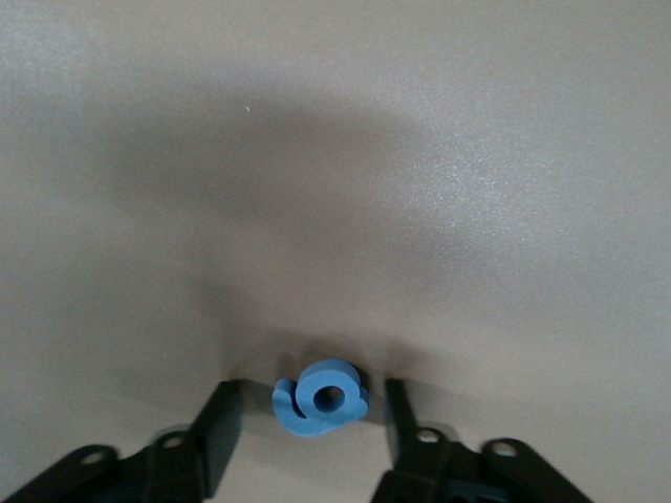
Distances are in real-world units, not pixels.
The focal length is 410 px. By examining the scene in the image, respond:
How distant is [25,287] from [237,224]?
8.2 cm

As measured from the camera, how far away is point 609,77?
0.423 feet

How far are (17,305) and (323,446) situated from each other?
12.7 cm

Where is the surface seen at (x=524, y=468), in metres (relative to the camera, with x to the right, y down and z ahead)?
(0.045, 0.052, 0.097)

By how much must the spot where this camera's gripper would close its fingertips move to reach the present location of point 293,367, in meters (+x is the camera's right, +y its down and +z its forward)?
(-0.006, -0.017, -0.012)

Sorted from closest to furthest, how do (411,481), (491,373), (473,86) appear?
(411,481) < (473,86) < (491,373)

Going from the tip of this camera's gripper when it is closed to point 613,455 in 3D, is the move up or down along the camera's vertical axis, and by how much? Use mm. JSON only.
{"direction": "down", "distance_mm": 20}

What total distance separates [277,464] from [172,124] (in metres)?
0.134

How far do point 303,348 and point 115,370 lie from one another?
0.238 ft

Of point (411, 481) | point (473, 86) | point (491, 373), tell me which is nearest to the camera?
point (411, 481)

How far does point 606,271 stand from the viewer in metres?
0.142

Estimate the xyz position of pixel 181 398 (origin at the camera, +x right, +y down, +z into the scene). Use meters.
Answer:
(-0.060, 0.056, 0.155)

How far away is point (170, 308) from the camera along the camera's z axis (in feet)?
0.484

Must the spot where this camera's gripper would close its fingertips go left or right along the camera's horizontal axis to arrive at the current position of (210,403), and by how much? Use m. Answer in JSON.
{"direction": "left", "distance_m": 0.032}

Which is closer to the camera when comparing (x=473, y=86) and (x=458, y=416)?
(x=473, y=86)

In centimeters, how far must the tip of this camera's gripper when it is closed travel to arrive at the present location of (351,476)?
3.4

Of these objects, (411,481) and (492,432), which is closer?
(411,481)

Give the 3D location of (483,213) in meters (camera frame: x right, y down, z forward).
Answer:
(0.050, -0.014, 0.139)

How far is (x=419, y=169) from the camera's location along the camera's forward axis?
0.136m

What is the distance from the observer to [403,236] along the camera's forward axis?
0.141 meters

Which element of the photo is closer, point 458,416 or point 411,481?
point 411,481

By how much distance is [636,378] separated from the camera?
0.495ft

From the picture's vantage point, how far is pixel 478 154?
0.442 ft

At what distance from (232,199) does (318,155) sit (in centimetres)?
3.3

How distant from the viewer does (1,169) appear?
0.138m

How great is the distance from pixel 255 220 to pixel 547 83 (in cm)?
10.6

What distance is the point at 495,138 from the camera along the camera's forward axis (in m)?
0.133
